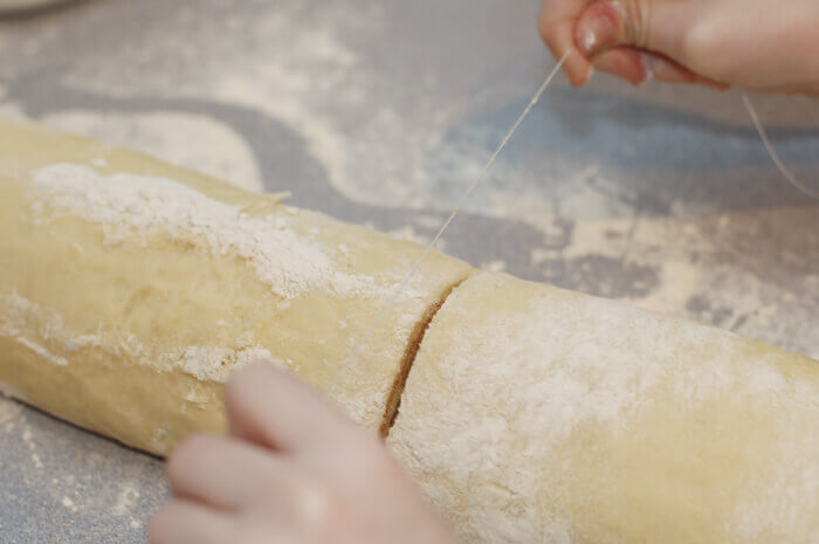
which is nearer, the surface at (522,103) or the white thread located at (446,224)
the white thread located at (446,224)
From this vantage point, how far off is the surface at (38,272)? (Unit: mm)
364 millimetres
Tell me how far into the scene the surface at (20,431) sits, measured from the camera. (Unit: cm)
39.2 centimetres
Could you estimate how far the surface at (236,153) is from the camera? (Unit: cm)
49.6 centimetres
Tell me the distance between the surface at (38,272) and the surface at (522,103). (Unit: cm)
24.5 centimetres
